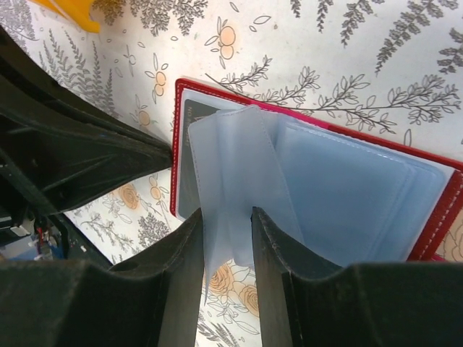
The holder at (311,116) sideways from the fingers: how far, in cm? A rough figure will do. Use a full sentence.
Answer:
To line the gripper up with the holder at (311,116), it needs to move 4 cm to the right.
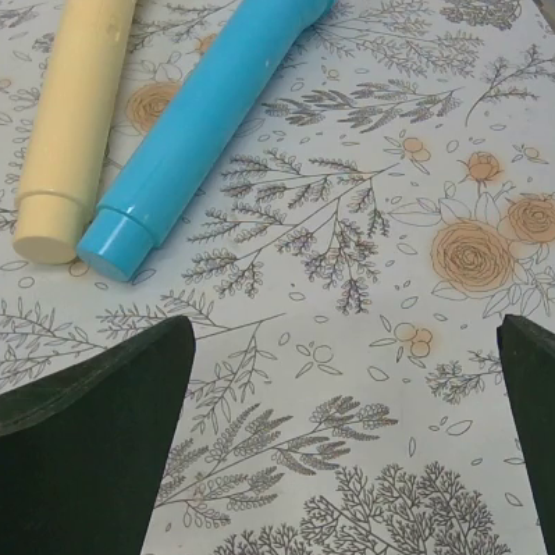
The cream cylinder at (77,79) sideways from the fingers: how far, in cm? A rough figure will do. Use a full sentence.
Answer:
To line the gripper up with the cream cylinder at (77,79), it needs to move 13 cm to the left.
